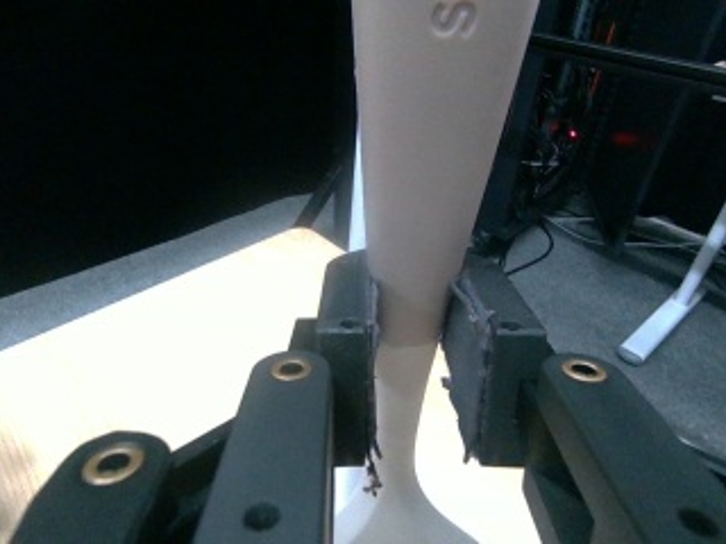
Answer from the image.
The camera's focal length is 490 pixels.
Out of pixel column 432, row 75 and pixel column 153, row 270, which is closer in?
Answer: Pixel column 432, row 75
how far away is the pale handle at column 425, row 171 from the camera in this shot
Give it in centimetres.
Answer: 7.1 centimeters
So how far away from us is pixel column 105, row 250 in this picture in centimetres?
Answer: 132.7 centimeters
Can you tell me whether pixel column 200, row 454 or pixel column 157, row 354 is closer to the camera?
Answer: Pixel column 200, row 454
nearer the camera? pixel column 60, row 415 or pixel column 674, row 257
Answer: Pixel column 60, row 415
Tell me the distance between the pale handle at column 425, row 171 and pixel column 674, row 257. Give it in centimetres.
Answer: 201.1 centimeters
